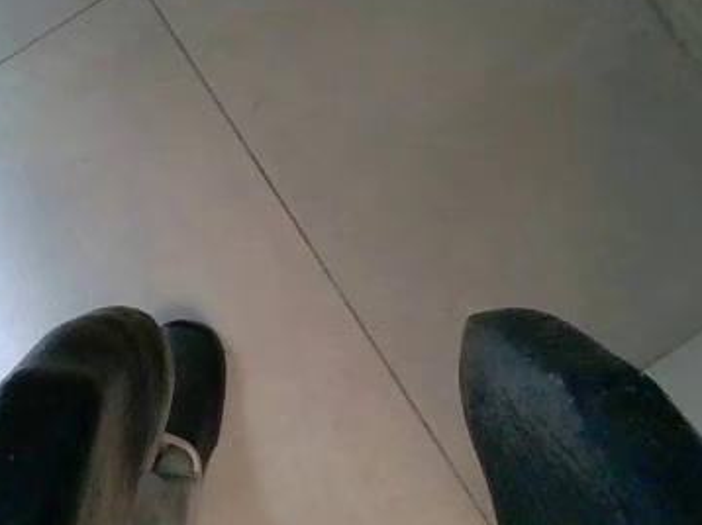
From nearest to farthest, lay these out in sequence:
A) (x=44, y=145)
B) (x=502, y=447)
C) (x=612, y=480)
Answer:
(x=612, y=480)
(x=502, y=447)
(x=44, y=145)

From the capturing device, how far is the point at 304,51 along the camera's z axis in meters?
0.648

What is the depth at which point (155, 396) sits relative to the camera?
0.323 feet

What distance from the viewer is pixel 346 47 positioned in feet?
2.139

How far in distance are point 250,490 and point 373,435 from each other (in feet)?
0.360

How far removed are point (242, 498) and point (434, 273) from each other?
24.1cm

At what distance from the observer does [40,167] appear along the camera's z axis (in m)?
0.624

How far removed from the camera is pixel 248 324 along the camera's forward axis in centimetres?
64.1

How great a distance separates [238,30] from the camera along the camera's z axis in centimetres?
64.2

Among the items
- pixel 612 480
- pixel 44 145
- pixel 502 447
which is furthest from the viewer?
pixel 44 145

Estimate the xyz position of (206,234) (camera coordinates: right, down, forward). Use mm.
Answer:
(-118, -23, 638)

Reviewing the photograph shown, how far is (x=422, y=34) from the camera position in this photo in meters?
0.660

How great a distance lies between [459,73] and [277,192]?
180mm

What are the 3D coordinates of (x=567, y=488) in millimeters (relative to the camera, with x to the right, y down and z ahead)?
(19, 20, 73)

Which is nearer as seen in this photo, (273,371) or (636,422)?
(636,422)

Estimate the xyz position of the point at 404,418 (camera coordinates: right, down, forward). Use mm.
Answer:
(42, 127, 655)

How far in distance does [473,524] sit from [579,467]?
628 millimetres

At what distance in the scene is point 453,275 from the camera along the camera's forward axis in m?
0.660

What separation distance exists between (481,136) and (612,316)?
183mm

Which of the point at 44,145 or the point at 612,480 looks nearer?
the point at 612,480

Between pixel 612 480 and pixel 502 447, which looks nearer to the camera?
pixel 612 480

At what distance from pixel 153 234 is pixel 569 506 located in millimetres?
590

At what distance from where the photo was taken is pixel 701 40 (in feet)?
2.277
